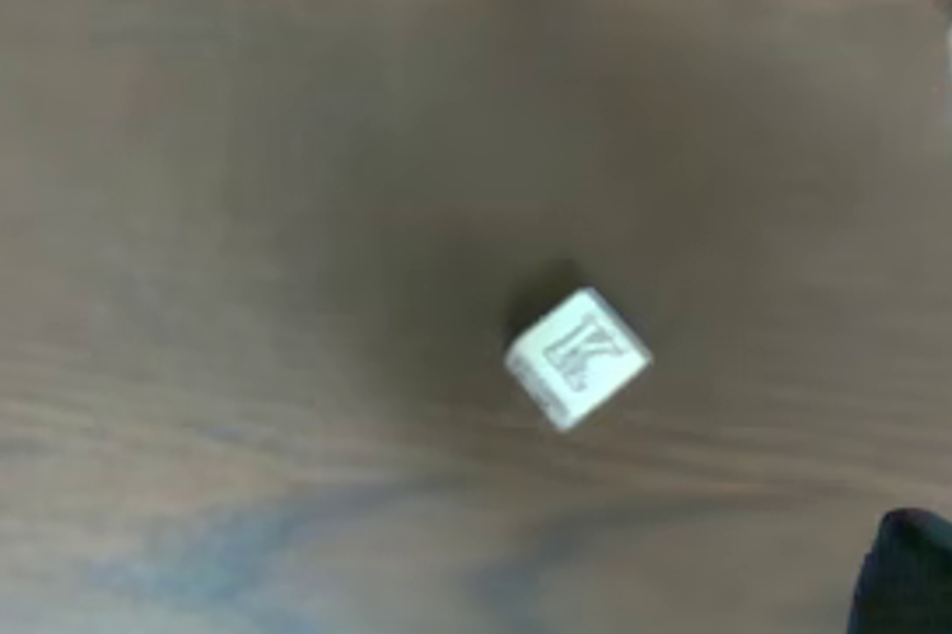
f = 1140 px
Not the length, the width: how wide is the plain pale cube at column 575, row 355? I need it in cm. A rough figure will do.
Maybe 4 cm.
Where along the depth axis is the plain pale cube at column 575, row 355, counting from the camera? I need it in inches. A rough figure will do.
14 in.
